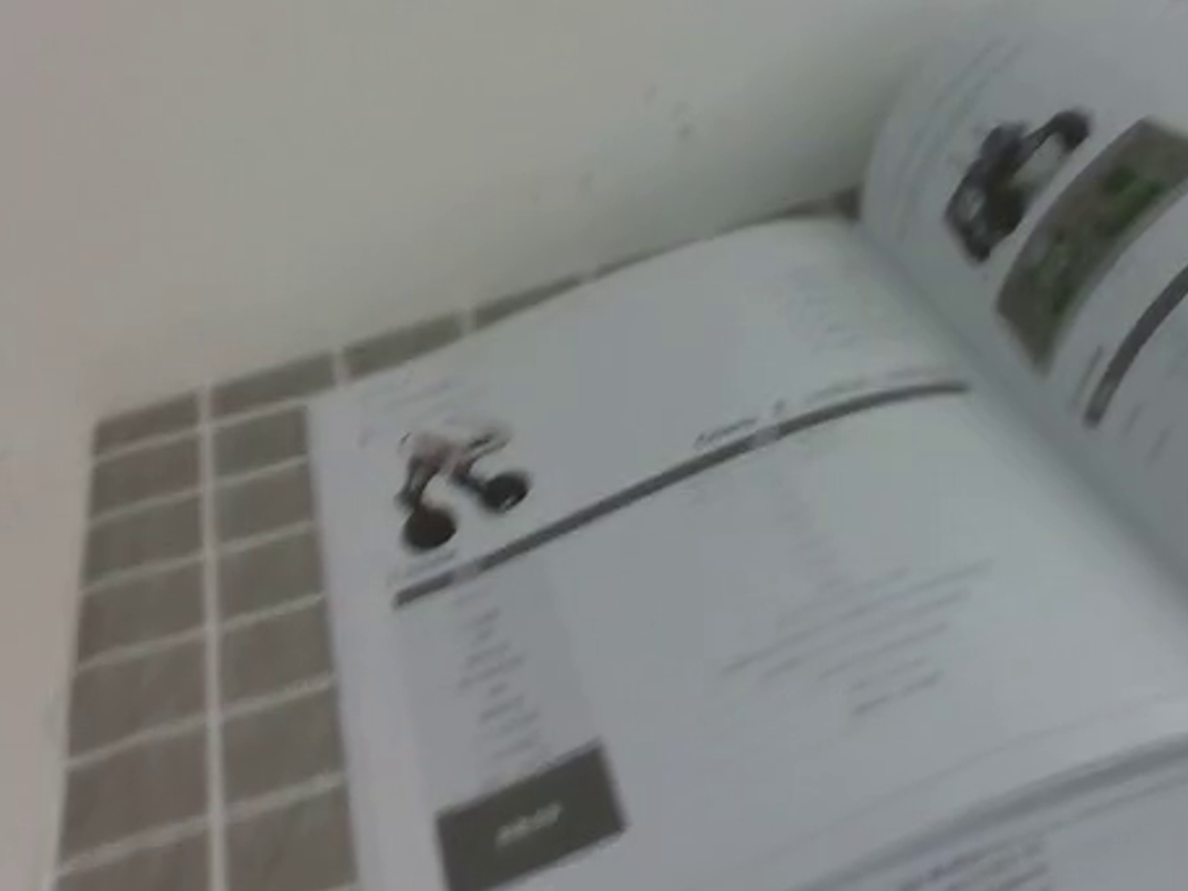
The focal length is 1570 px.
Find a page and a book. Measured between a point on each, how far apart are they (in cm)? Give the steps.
Page: at (715, 600), depth ≈ 42.3 cm
Book: at (871, 574), depth ≈ 41.6 cm
Gap across the image ≈ 4.2 cm
Depth gap = 42.3 - 41.6 = 0.7 cm
Straight-line distance = √(gap across the image² + depth gap²) = √(4.2² + 0.7²) = 4.3 cm
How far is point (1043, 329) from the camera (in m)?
0.472
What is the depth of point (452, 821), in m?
0.383
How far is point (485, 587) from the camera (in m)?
0.456
